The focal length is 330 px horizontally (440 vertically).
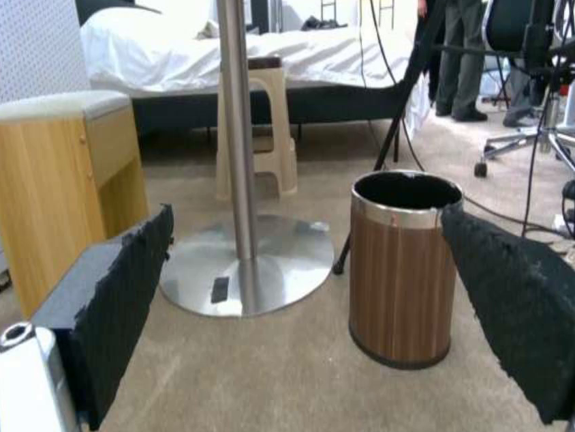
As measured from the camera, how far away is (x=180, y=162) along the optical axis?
2.18 meters

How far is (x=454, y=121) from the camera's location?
9.085ft

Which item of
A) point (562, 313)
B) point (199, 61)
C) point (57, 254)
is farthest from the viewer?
point (199, 61)

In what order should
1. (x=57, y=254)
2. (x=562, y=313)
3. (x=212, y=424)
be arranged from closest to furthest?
(x=562, y=313)
(x=212, y=424)
(x=57, y=254)

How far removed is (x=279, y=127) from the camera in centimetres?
151.1

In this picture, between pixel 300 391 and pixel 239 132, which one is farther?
pixel 239 132

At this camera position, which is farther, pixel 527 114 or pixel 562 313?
pixel 527 114

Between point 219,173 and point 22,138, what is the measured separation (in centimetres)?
85.3

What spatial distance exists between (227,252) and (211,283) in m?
0.15

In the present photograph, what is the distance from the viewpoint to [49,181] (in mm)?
737

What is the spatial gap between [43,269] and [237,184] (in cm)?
51.2

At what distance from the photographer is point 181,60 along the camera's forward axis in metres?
1.92

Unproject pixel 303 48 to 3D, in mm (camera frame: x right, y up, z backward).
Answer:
(87, 689, -1806)

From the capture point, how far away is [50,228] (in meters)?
0.76

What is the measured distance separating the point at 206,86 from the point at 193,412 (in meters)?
1.60

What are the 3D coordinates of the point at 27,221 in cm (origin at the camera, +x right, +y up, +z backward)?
(-60.5, -1.0, -75.3)

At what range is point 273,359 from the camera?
27.33 inches

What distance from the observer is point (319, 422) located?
1.857 ft

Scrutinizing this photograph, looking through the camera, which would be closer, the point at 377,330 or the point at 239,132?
the point at 377,330

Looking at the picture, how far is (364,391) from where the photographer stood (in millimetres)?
615

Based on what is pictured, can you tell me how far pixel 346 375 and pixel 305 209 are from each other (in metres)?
0.77

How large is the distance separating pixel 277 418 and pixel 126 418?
280 millimetres

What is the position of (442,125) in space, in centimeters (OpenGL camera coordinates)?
(123.1, 53.8, -263.2)
